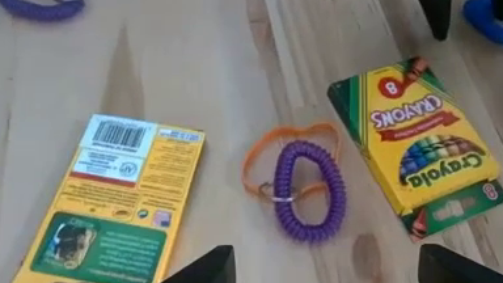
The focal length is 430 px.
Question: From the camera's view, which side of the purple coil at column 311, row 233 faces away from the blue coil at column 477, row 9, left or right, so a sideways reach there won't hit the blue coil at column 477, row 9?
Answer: Left

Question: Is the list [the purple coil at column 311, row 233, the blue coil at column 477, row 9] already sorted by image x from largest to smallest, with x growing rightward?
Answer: No

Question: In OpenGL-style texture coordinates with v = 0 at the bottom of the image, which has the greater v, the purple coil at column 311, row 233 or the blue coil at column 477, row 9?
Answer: The blue coil

